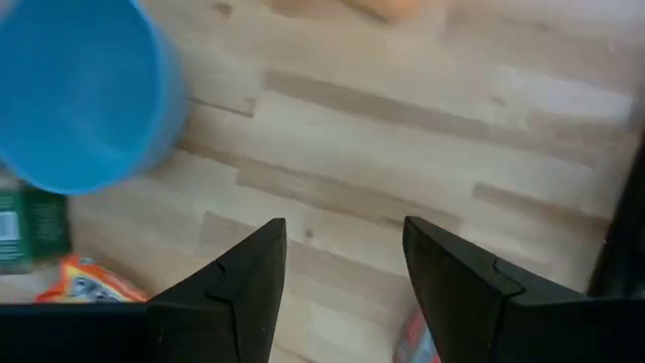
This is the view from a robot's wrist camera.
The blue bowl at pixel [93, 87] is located 29.3 centimetres from the end effector's fingertips.
